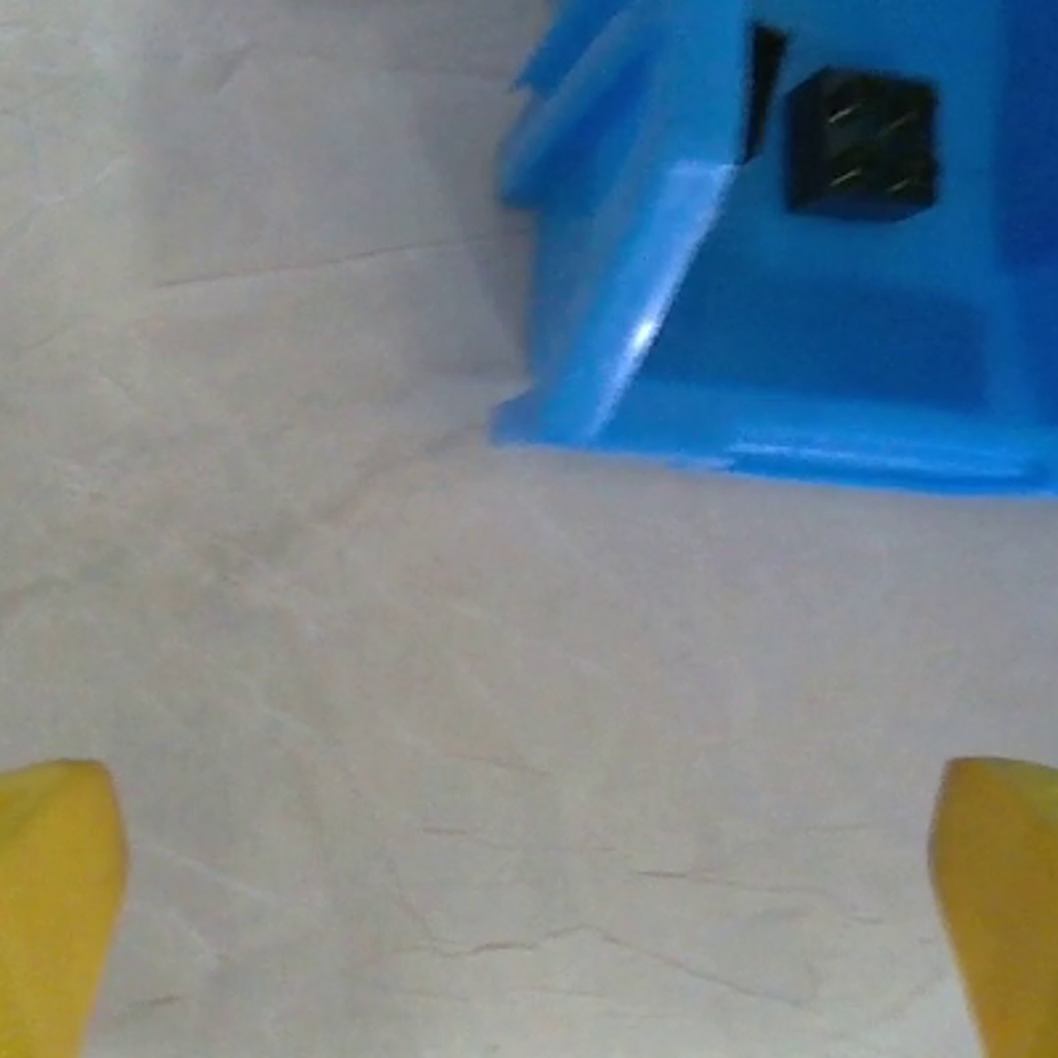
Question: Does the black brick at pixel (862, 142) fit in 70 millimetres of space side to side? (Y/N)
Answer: Y

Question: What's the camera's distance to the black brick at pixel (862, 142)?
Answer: Approximately 25.5 centimetres

